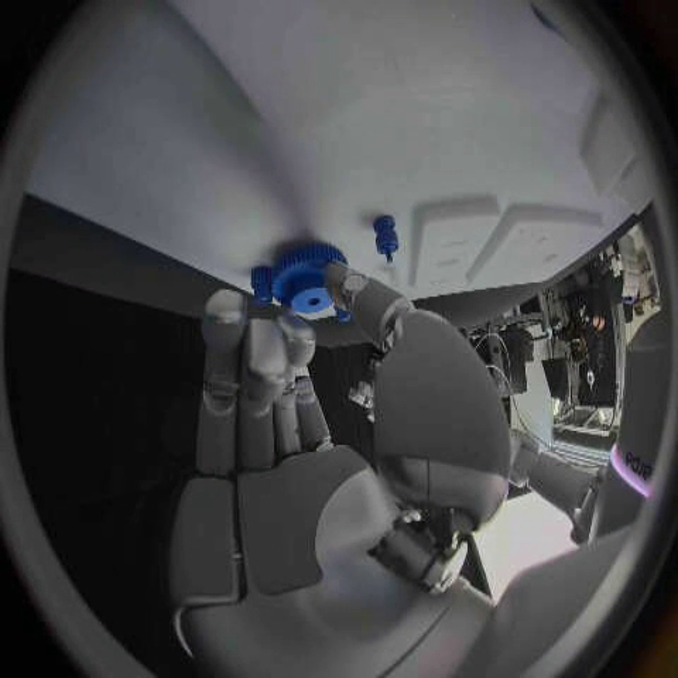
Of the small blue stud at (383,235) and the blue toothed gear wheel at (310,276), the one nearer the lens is the small blue stud.
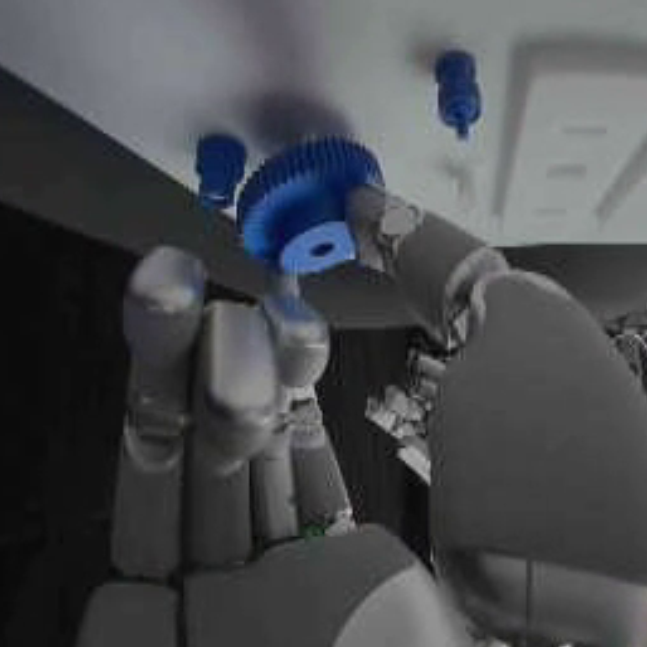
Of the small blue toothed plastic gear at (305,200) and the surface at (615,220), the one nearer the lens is the small blue toothed plastic gear at (305,200).
